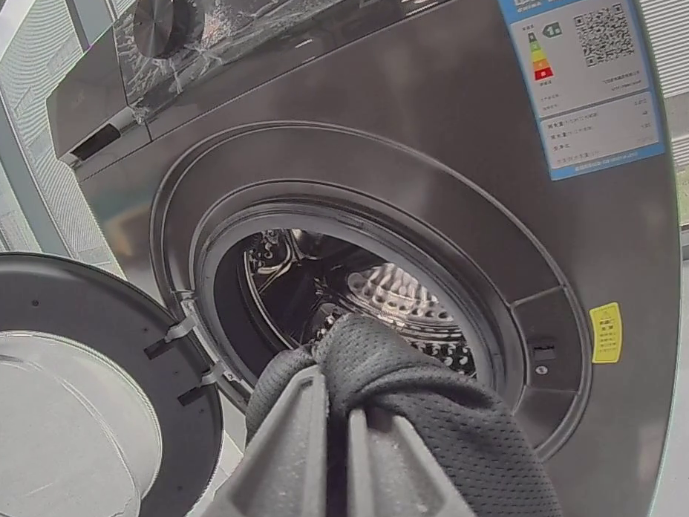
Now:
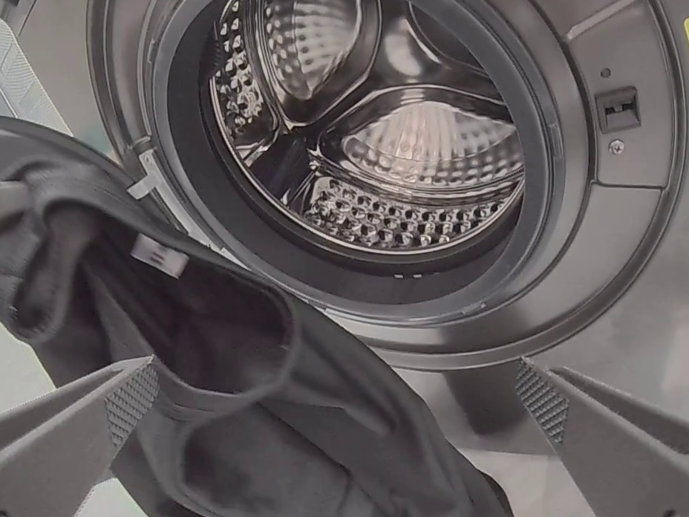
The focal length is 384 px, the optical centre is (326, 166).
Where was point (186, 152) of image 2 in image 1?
[222, 309]
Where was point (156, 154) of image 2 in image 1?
[196, 304]
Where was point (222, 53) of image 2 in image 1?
[257, 235]
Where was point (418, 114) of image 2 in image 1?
hidden
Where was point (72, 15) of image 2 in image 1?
[136, 194]
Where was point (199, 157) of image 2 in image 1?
[231, 311]
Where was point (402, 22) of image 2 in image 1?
hidden
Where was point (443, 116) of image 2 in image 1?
hidden
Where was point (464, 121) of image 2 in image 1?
hidden
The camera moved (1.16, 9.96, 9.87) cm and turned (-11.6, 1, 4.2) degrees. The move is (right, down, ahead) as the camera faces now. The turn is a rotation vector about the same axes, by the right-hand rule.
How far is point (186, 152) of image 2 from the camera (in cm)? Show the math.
Same point in image 1: (222, 309)
Lens distortion: too large to triangulate
Depth ~ 34.7 cm
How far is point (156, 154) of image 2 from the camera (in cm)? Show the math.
Same point in image 1: (196, 304)
Lens distortion: too large to triangulate
Depth ~ 36.1 cm
